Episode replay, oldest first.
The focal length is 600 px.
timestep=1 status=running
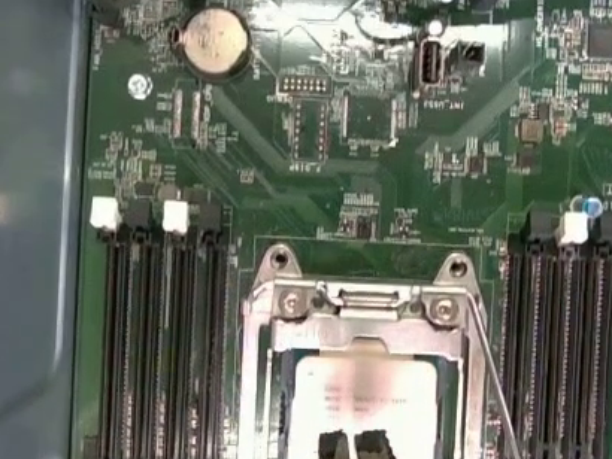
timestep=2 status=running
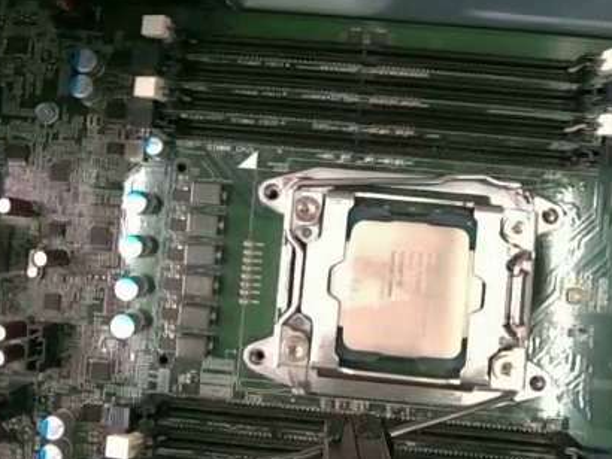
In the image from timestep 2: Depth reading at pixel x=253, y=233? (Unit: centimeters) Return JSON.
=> {"answer_cm": 20.2}
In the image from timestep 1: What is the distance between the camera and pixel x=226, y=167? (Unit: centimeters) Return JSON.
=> {"answer_cm": 18.5}
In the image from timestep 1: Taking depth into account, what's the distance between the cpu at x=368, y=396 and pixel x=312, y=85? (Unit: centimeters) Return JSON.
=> {"answer_cm": 9.6}
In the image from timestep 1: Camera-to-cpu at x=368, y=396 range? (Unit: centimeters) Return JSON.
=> {"answer_cm": 17.8}
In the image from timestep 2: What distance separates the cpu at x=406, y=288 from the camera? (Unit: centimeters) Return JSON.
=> {"answer_cm": 19.2}
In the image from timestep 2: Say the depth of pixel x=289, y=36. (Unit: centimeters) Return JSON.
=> {"answer_cm": 20.2}
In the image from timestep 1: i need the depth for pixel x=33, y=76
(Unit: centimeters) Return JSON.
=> {"answer_cm": 15.6}
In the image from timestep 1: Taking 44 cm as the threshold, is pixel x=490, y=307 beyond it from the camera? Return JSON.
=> {"answer": false}
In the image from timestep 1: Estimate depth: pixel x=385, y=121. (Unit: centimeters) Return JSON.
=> {"answer_cm": 18.5}
